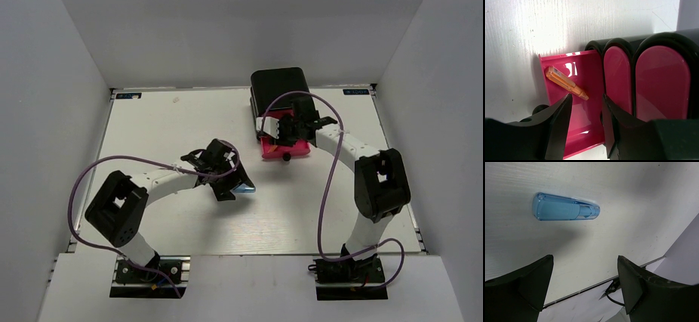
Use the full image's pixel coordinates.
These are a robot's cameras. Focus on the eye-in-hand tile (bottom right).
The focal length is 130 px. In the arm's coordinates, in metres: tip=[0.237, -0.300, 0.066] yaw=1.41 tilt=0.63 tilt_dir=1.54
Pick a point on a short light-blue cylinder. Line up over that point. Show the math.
Short light-blue cylinder: pixel (565, 211)
Spot straight below the gripper: (563, 233)
Gap right in the image ≈ 0.003 m
Gap up in the image ≈ 0.040 m
Image right, in the arm's axes = (cos(yaw), sin(yaw)) = (cos(1.41), sin(1.41)) = (0.160, 0.987)
Image up, in the arm's axes = (-sin(yaw), cos(yaw)) = (-0.987, 0.160)
Move = gap right · image right + gap up · image up = 0.003 · (0.160, 0.987) + 0.040 · (-0.987, 0.160) = (-0.039, 0.009) m
Goal = tip + move = (0.237, -0.300) + (-0.039, 0.009) = (0.198, -0.291) m
Length of the move = √((-0.039)² + 0.009²) = 0.040 m
Lined up before the move (within 0.02 m)? 0.040 ≥ 0.02, so no
